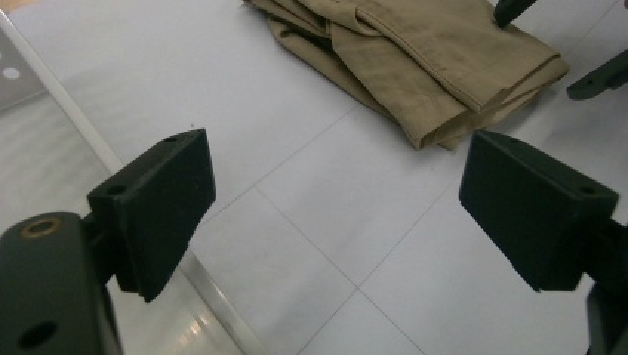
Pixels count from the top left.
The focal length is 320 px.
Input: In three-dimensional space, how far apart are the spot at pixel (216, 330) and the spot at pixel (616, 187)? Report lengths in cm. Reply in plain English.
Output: Close to 28.0 centimetres.
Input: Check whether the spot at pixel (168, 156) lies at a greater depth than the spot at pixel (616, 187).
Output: nope
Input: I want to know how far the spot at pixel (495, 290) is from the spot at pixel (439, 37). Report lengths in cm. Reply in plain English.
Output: Somewhere around 16.5 centimetres.
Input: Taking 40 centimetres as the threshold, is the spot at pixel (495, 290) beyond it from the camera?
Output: nope
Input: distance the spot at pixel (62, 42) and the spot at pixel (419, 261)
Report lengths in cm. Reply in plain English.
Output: Around 34.0 centimetres, point to point.
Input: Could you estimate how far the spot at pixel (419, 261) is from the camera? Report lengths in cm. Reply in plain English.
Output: The camera is 19.2 centimetres from the spot at pixel (419, 261).
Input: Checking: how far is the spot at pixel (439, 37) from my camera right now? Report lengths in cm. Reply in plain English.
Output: Depth: 21.7 centimetres.
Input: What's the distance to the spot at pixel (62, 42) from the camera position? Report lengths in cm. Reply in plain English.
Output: Roughly 27.8 centimetres.
